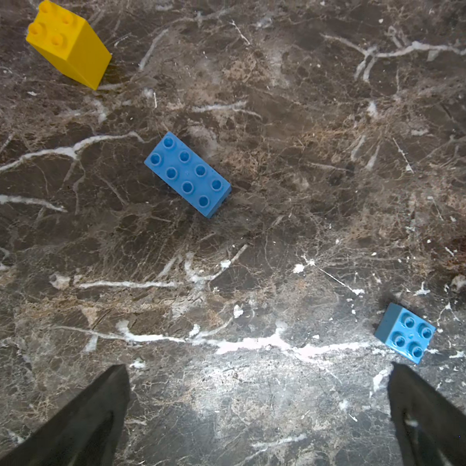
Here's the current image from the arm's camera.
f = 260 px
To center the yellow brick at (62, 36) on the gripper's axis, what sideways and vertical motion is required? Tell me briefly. Approximately 137 mm to the left and 122 mm up.
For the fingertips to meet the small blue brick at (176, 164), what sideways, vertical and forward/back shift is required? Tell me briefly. The move is 63 mm to the left, 41 mm up and 144 mm forward.
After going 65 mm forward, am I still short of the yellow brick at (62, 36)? yes
